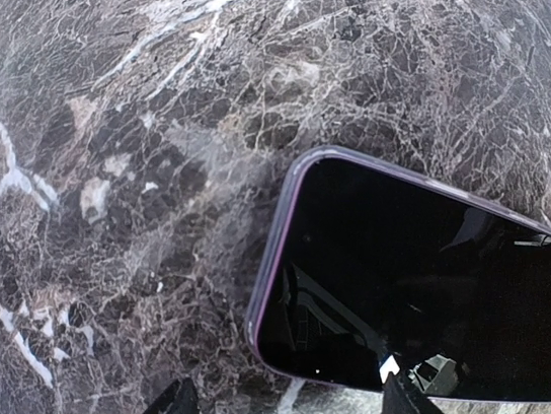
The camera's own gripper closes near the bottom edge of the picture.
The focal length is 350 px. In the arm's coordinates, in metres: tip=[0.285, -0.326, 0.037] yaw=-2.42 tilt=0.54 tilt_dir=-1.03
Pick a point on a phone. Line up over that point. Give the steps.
Phone: pixel (386, 263)
Spot straight below the gripper: (286, 382)
Error right in the image ≈ 0.032 m
Error up in the image ≈ 0.039 m
Image right, in the arm's axes = (cos(yaw), sin(yaw)) = (cos(-2.42), sin(-2.42)) = (-0.751, -0.661)
Image up, in the arm's axes = (-sin(yaw), cos(yaw)) = (0.661, -0.751)
Move = error right × image right + error up × image up = 0.032 × (-0.751, -0.661) + 0.039 × (0.661, -0.751) = (0.002, -0.050) m
New position = tip + move = (0.285, -0.326) + (0.002, -0.050) = (0.287, -0.376) m
Distance to move = √(0.002² + (-0.050)²) = 0.050 m
Already lined up (within 0.02 m)? 0.050 ≥ 0.02, so no
